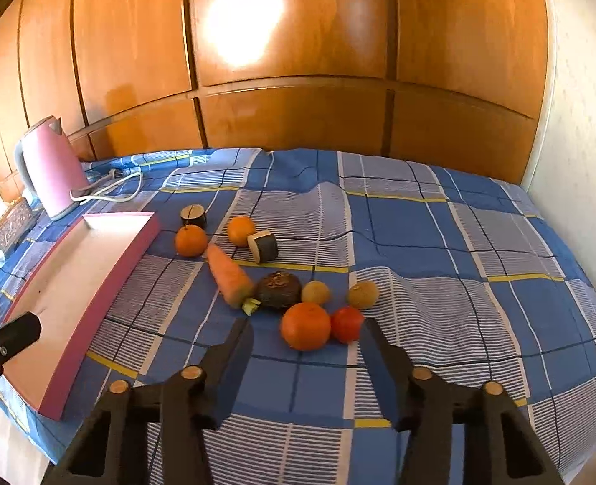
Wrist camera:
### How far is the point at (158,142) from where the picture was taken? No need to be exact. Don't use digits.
Twenty inches.

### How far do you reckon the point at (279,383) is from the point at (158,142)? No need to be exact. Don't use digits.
Twenty-three inches.

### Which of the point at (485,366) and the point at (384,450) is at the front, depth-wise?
The point at (384,450).

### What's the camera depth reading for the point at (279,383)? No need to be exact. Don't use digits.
Seven inches.

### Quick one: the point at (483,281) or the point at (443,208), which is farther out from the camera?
The point at (443,208).

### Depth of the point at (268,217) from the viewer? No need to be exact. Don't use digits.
Thirteen inches.

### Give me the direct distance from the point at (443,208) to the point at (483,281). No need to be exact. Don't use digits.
Six inches.

